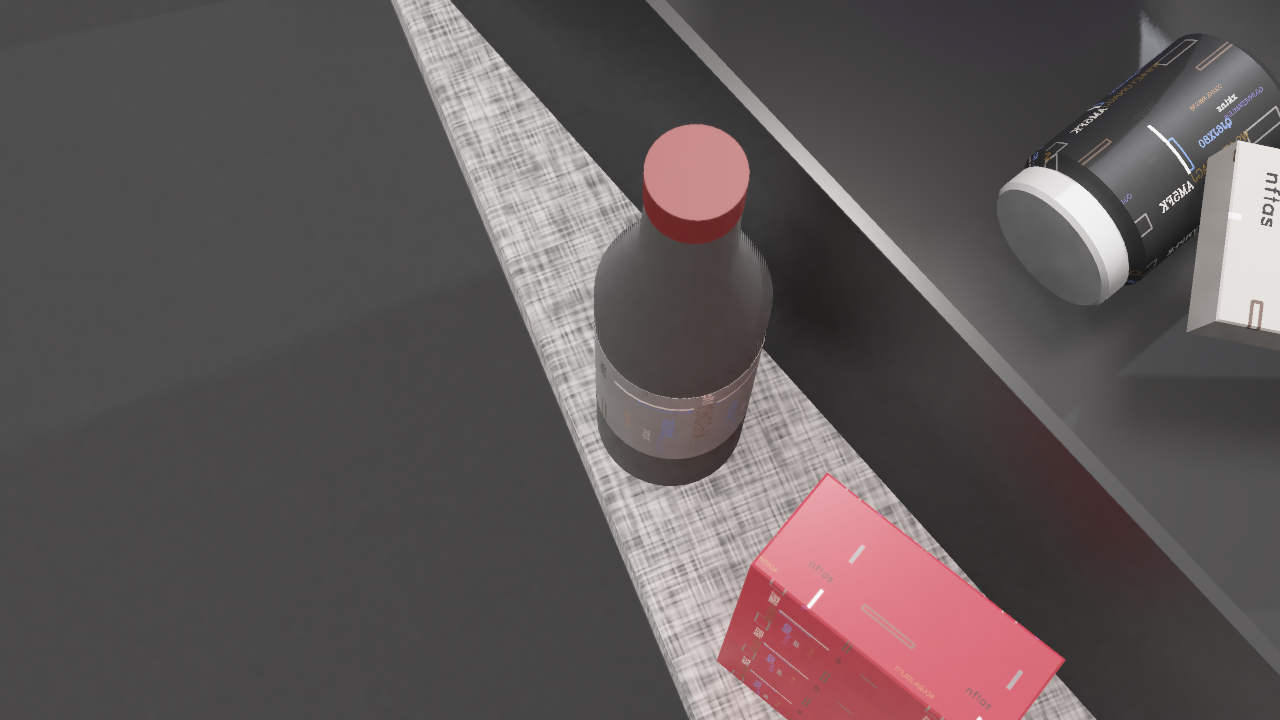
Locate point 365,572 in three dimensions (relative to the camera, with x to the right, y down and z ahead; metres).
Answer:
(-0.228, 0.176, 1.433)

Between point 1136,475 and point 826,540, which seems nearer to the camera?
point 826,540

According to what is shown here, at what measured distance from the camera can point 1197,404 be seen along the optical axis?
71.0 centimetres

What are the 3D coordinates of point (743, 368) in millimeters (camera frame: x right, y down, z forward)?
(35, 3, 585)

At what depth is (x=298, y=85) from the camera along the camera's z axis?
1580 millimetres

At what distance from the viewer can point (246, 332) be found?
4.923 feet

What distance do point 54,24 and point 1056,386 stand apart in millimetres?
1181

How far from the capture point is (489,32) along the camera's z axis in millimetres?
751

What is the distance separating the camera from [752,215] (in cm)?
62.6

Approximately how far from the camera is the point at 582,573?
4.709ft

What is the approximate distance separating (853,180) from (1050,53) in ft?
0.358

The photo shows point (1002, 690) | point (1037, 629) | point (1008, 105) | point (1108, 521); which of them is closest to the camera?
point (1002, 690)

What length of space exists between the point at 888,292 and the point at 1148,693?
0.570 feet

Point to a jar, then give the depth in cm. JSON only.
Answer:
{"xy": [1136, 168], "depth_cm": 67.1}

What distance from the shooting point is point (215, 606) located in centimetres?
142.1

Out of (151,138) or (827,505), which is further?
(151,138)

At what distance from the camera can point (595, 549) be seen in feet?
4.732

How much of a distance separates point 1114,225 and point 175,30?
1.139 meters
